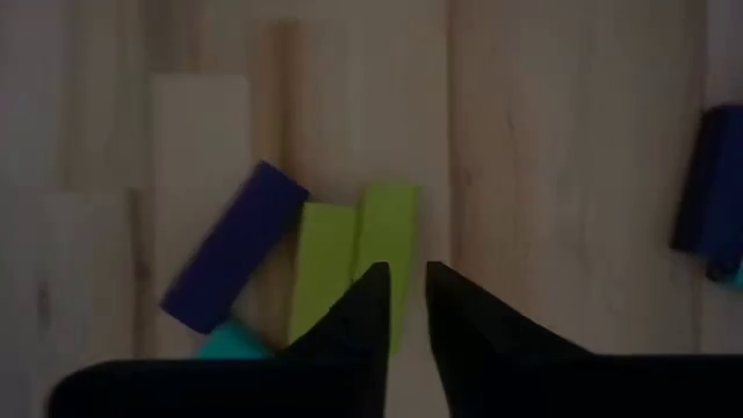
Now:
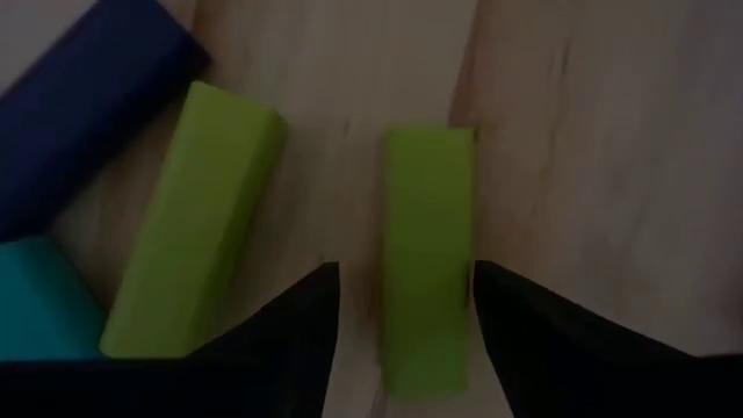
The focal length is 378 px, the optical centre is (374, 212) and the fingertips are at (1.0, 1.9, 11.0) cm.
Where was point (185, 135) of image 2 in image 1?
[308, 237]
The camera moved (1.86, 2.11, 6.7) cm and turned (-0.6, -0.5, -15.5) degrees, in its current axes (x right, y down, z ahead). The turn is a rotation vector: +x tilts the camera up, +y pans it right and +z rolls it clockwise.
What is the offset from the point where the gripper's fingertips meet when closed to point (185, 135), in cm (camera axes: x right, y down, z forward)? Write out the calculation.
In image 1: (308, 237)
Lens distortion: small
Corrected for the turn = (308, 237) rotated by (0.6, 0.5, 15.5) degrees = (308, 215)
Parallax in x = 308 - 185 = 123 px
Pixels from centre = 308 - 374 = -66 px
Depth = (focal length × move right - pixels from centre × move ahead) / parallax = (378 × 1.86 - (-66) × 6.7) / 123 = (703.08 - (-442.2)) / 123 = 1145.28 / 123 = 9.3 cm
Right of the camera = (x - centre x) × depth / focal length = (185 - 374) × 9.3 / 378 = -4.7 cm
Down from the camera = (y - centre y) × depth / focal length = (135 - 212) × 9.3 / 378 = -1.9 cm
Offset = (right, down, depth) - fingertips = (-4.7, -1.9, 9.3) - (1.0, 1.9, 11.0) = (-5.7, -3.8, -1.7) cm
If I closed now, would that point be between the fingertips? no
